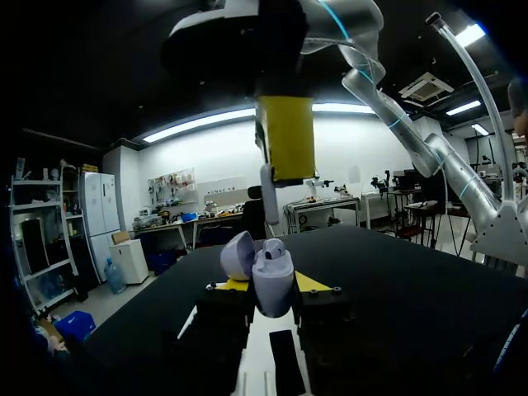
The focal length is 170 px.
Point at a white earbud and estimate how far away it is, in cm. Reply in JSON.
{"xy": [270, 195], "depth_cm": 8.6}
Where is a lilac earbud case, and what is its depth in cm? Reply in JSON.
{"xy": [272, 285], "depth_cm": 8.6}
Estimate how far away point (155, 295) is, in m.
0.27
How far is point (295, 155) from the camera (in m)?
0.07
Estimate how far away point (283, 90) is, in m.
0.06
